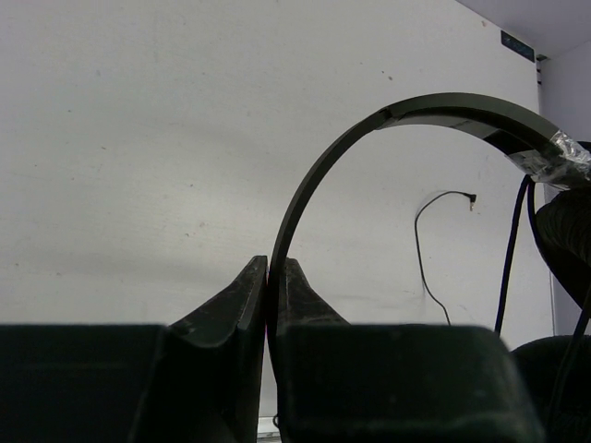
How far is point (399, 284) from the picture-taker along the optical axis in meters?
0.51

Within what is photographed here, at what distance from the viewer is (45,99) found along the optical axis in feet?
1.16

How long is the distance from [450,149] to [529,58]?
1.171ft

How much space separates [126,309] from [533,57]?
896mm

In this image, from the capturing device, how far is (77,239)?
1.143ft

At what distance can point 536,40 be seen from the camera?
2.465 feet

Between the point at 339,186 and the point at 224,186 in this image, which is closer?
the point at 224,186

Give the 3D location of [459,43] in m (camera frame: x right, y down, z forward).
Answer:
(0.309, -0.328, 0.650)

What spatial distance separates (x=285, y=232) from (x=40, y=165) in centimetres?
32.6

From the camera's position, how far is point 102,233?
1.176 ft

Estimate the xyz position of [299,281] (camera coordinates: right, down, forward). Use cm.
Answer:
(0.3, 1.7, 11.1)

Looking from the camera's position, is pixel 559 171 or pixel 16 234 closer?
pixel 559 171

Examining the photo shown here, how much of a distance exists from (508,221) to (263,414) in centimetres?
52.4

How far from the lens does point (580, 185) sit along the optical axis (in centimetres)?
13.2

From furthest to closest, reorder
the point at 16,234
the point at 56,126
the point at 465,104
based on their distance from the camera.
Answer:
1. the point at 56,126
2. the point at 16,234
3. the point at 465,104

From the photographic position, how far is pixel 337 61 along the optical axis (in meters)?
0.52

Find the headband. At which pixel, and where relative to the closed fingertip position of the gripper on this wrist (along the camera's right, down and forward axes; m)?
[319,175], offset (0.016, -0.034, -0.021)

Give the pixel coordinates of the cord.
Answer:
[417,249]

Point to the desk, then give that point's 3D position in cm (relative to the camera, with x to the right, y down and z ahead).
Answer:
[138,138], at (-16.0, -9.2, 38.7)

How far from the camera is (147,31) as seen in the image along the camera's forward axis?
40.7cm
